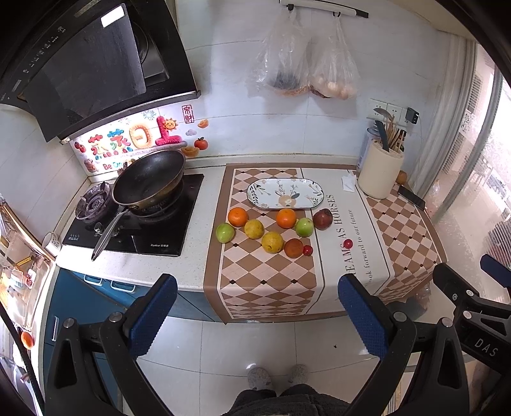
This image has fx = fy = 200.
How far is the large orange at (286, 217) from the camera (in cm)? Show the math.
Real span: about 6.3 cm
Endpoints: (286, 208), (286, 228)
Span in the image = 228 - 208 = 20 px
Distance = focal length * real span / span in the image = 200 * 6.3 / 20 = 63.0 cm
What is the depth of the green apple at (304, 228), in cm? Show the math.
Real span: about 5.9 cm
Endpoints: (304, 217), (304, 237)
Span in the image = 237 - 217 = 20 px
Distance = focal length * real span / span in the image = 200 * 5.9 / 20 = 59.0 cm
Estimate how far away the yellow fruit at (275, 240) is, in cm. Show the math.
Real span: about 6.0 cm
Endpoints: (263, 248), (282, 237)
Span in the image = sqrt((282 - 263)^2 + (248 - 237)^2) = 22 px
Distance = focal length * real span / span in the image = 200 * 6.0 / 22 = 54.5 cm
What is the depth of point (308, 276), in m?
0.514
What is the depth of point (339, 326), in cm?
107.2
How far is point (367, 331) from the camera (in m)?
0.070
